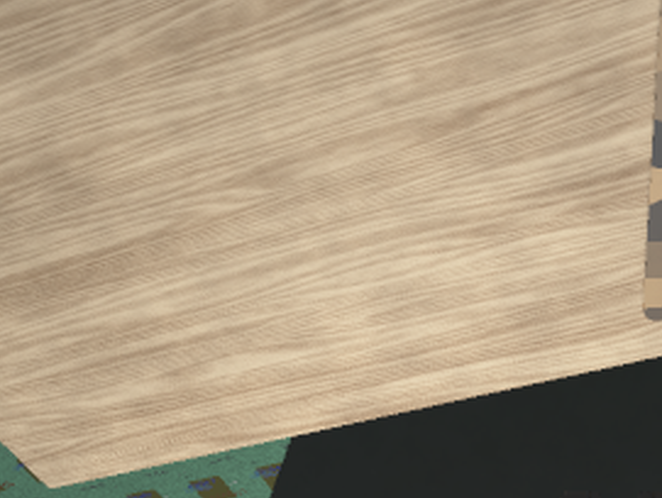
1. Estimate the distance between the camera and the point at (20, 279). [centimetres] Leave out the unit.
57.1
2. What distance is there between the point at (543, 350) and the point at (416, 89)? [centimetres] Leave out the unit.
21.4
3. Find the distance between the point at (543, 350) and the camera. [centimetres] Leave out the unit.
50.1
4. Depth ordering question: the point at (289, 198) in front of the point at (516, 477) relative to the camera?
Yep.
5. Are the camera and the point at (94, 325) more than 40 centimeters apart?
Yep.
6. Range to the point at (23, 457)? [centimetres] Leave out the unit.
68.4
